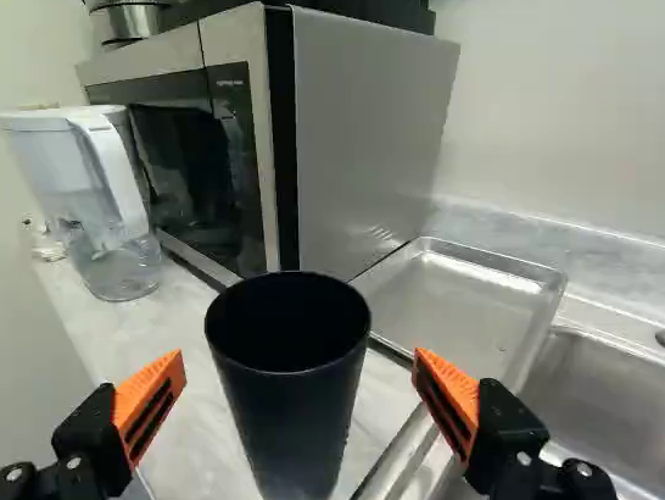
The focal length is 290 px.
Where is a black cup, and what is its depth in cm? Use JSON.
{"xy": [289, 331], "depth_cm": 21.2}
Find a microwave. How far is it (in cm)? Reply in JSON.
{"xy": [289, 121], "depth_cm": 24.7}
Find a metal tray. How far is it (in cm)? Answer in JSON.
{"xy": [475, 306], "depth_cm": 42.7}
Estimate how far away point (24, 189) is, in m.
0.588
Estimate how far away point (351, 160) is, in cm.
32.6
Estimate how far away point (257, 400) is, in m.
0.134
